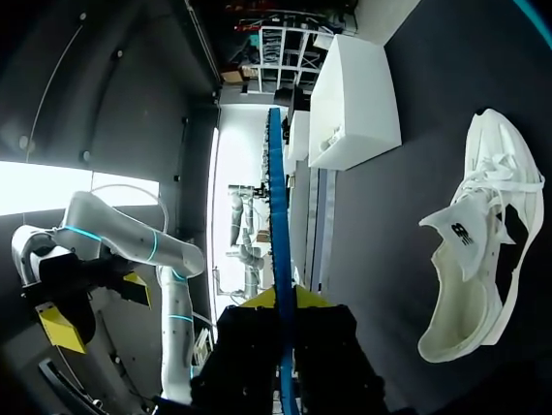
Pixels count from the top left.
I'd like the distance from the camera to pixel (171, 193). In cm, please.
The camera's distance to pixel (171, 193) comes out to 436 cm.

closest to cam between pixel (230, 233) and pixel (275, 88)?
Of pixel (230, 233) and pixel (275, 88), the lower depth value goes to pixel (230, 233).

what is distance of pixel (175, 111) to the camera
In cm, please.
The depth at pixel (175, 111) is 388 cm.

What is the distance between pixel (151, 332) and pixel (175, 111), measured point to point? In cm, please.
Measured in 3D, the distance from pixel (151, 332) to pixel (175, 111) is 479 cm.

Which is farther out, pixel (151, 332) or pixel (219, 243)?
Between pixel (151, 332) and pixel (219, 243), the one lying at greater depth is pixel (219, 243).

